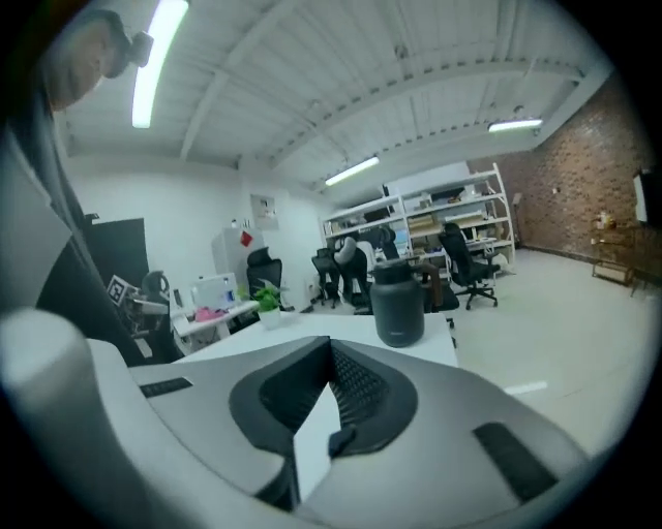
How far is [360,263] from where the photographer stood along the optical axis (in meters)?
1.61

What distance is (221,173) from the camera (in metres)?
1.90

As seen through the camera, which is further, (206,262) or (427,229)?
(427,229)

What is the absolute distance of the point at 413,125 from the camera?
1.97 meters

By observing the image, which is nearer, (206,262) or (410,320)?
(410,320)

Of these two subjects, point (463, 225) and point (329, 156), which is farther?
point (329, 156)

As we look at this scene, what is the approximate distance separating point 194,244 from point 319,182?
304.7cm

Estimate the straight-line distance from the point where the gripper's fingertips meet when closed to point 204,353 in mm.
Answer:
662

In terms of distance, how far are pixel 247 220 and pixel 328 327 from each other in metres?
2.13

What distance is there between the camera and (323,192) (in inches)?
164.52

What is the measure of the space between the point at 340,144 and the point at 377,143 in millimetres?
717

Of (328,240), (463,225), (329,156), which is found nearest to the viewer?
(463,225)

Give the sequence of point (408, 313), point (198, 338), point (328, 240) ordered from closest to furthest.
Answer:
point (408, 313) < point (198, 338) < point (328, 240)

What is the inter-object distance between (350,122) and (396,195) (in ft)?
5.11

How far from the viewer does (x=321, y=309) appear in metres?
2.81

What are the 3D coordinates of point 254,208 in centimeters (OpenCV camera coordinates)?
(-114.4, -81.7, 220.1)

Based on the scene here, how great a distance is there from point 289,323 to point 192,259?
5.798 feet

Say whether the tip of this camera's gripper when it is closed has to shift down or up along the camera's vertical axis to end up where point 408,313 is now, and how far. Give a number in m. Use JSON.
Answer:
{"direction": "down", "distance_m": 0.069}

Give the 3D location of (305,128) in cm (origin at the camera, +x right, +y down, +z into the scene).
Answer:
(-34.8, -192.4, 185.3)

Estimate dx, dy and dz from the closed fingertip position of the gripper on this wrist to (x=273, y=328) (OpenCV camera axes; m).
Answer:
(-0.236, 0.236, 0.521)

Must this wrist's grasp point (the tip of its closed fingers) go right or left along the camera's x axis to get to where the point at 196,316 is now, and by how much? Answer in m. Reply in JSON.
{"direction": "left", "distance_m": 0.886}

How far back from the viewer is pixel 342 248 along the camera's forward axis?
1.52 meters

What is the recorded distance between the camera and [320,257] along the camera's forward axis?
2.81 metres

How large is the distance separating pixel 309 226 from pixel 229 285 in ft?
8.53

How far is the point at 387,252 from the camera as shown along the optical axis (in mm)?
1378

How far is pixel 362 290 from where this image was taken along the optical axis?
1.64 metres

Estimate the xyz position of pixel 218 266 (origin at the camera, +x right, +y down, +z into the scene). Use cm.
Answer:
(-136.2, 5.7, 169.3)
